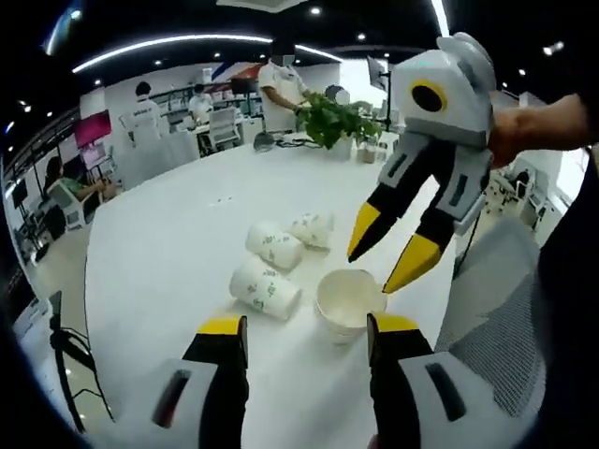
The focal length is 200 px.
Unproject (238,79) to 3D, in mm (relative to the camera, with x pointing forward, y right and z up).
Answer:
(2988, -1303, 2878)

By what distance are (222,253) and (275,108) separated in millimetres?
1473

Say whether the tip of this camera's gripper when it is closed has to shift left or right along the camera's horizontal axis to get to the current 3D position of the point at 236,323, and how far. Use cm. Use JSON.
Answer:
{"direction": "left", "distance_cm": 3.4}

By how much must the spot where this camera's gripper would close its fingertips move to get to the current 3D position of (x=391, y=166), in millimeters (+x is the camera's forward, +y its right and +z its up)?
(29, 78, 99)

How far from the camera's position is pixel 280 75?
4.507 feet

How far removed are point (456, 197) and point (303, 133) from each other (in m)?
1.48

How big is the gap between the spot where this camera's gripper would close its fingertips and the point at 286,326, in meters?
0.16

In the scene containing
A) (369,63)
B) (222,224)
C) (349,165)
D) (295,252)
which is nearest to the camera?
(295,252)

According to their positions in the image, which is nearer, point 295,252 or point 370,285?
point 370,285

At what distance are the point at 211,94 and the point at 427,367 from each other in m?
5.84

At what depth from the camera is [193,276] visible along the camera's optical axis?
1.028 feet

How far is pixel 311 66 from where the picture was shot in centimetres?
503.6

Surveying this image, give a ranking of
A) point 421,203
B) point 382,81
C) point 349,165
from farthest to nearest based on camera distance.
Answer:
point 382,81, point 349,165, point 421,203

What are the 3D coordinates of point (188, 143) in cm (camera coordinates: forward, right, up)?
(87.6, -62.4, 43.6)

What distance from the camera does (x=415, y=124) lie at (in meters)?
0.13

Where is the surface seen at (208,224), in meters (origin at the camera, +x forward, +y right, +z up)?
(0.449, -0.236, 0.000)

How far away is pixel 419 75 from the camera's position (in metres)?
0.08

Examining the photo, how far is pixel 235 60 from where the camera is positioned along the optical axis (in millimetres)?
4047

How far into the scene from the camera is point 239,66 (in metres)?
4.30

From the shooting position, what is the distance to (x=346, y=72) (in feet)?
15.11

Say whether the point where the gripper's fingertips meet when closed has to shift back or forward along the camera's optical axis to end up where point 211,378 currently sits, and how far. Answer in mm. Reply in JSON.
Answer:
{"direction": "back", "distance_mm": 77}

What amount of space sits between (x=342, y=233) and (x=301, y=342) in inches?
9.87

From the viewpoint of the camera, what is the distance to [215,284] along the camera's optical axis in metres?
0.30

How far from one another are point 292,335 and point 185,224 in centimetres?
38.9

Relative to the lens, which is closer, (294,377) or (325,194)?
(294,377)

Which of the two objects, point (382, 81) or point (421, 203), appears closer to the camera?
point (421, 203)

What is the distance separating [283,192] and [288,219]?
14.6 centimetres
